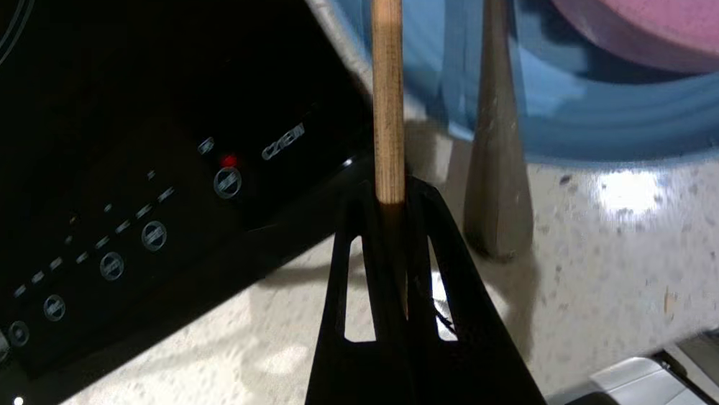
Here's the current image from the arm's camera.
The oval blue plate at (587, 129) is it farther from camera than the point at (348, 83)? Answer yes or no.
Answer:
No.
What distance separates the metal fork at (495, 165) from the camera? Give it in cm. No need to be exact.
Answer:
16 cm.
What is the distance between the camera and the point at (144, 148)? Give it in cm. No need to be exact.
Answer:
22 cm.
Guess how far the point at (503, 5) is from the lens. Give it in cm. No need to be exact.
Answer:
16 cm.
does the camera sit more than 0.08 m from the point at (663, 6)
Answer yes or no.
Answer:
Yes.
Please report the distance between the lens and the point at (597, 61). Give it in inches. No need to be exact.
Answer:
6 in.
